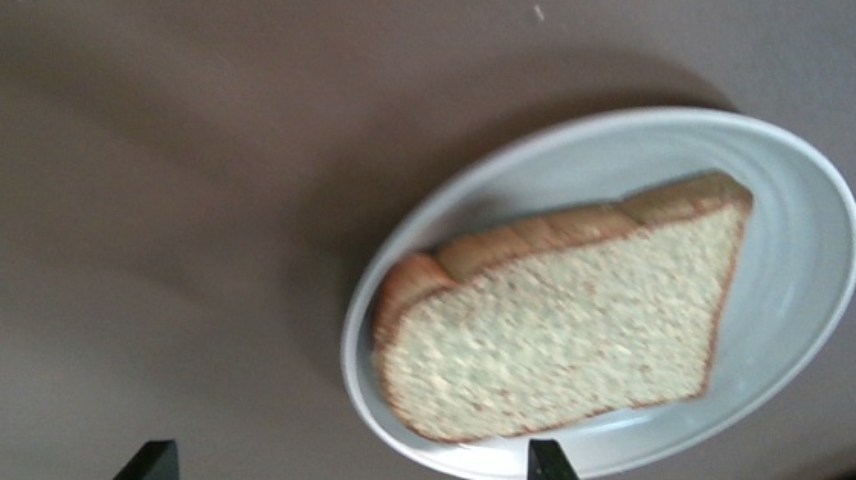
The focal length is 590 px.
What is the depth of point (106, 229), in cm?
20.7
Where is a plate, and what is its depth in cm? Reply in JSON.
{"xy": [800, 259], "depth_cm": 23.3}
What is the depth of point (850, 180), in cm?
22.8
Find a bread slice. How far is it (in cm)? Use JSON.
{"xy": [551, 320], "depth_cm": 22.4}
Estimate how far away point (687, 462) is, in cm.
34.5
